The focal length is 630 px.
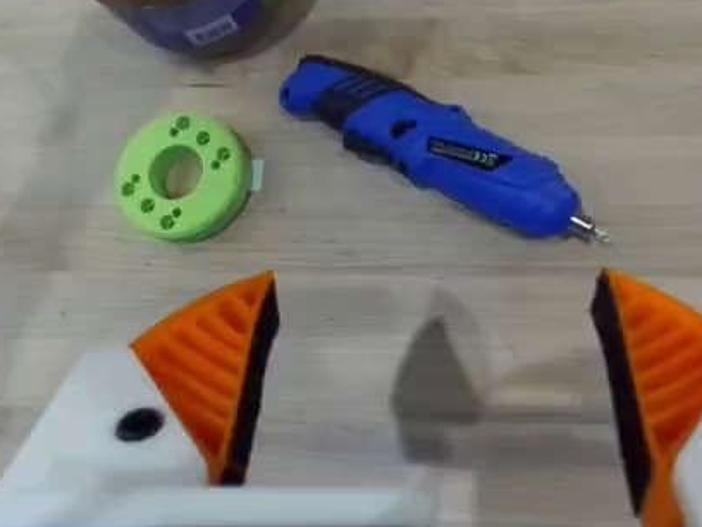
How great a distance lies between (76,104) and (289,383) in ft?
0.867

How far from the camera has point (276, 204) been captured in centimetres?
43.5

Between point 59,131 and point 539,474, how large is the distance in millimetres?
410

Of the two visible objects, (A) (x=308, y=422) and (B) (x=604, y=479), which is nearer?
(B) (x=604, y=479)

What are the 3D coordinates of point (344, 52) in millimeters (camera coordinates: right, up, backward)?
(-4, 149, -445)

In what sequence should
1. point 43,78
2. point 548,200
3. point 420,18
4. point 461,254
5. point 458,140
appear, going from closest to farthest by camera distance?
point 548,200, point 458,140, point 461,254, point 420,18, point 43,78

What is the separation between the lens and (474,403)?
38.0 cm

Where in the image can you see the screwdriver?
(434, 143)

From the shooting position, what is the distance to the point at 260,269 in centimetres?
42.9

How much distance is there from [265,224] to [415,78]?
0.143m

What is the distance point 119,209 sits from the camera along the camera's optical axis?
462mm

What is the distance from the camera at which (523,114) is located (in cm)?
40.6

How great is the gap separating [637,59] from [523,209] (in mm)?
159

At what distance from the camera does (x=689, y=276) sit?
36.2 centimetres

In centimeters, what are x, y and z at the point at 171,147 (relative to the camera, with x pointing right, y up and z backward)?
(-12.0, 7.9, -44.0)

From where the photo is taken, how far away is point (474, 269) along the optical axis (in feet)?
1.295

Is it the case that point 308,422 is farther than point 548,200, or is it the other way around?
point 308,422

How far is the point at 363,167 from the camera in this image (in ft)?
1.395
